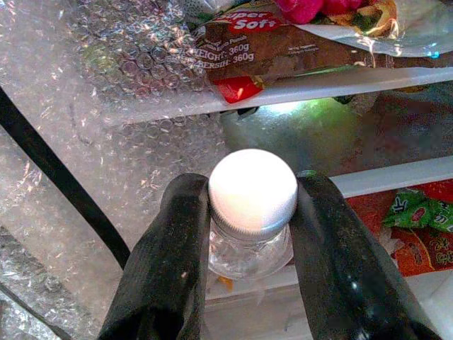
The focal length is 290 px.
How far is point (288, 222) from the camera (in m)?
0.089
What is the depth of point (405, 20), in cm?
21.0
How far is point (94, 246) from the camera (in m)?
0.189
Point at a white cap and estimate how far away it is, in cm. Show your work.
Pixel: (252, 183)
Edge pixels: (253, 149), (253, 239)
Size in pixels = 239 - 149 = 90 px
Actual size ≈ 2.8 cm
Depth = focal length * actual size / size in pixels = 290 * 2.8 / 90 = 9.0 cm
